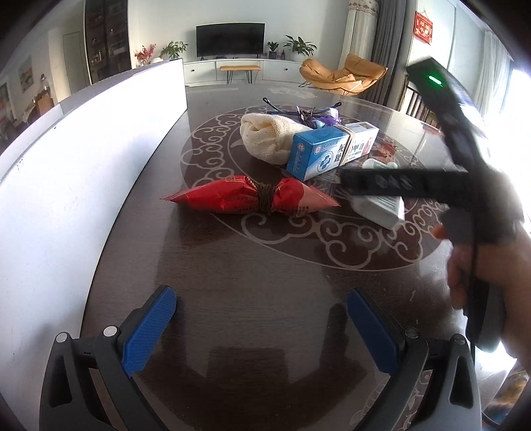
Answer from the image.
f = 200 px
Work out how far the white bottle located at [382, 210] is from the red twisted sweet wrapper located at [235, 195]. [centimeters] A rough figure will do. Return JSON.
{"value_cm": 12}

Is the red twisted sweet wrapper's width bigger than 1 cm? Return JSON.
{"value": true}

